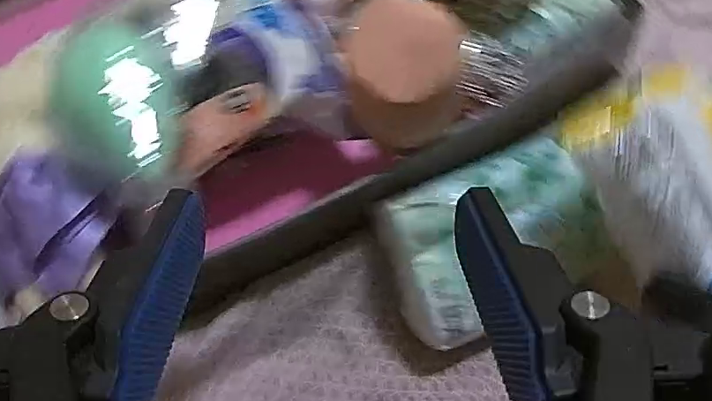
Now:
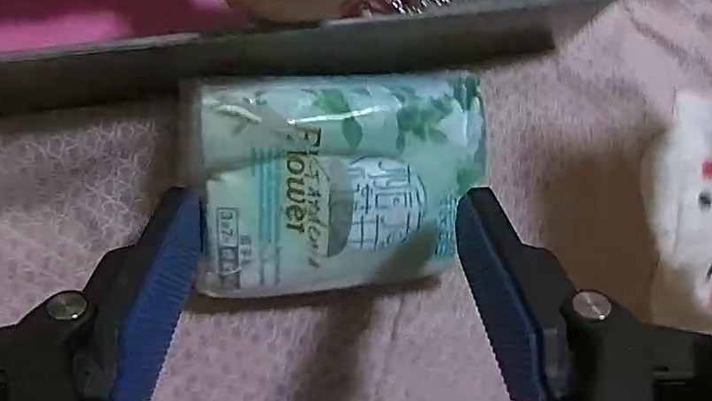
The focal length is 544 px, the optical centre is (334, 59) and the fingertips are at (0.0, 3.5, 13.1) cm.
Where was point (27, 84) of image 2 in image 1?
[265, 253]
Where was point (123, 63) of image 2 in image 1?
[325, 215]
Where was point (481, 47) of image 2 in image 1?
[561, 99]
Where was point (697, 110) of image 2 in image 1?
out of view
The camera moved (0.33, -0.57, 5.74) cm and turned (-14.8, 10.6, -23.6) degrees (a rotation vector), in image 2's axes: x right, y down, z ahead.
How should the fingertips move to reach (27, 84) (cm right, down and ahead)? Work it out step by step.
In image 1: (265, 253)
Lens distortion: too large to triangulate
Depth ≈ 11.4 cm
Right of the camera ≈ -7.3 cm
Down from the camera ≈ 0.6 cm
Offset = (right, down, depth) - fingertips = (-7.3, 0.6, 11.4) - (0.0, 3.5, 13.1) = (-7.3, -2.9, -1.7) cm
Between the fingers? no
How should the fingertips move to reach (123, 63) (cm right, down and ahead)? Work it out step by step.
In image 1: (325, 215)
Lens distortion: too large to triangulate
Depth ≈ 11.8 cm
Right of the camera ≈ -4.8 cm
Down from the camera ≈ 0.1 cm
Offset = (right, down, depth) - fingertips = (-4.8, 0.1, 11.8) - (0.0, 3.5, 13.1) = (-4.8, -3.4, -1.3) cm
Between the fingers? no
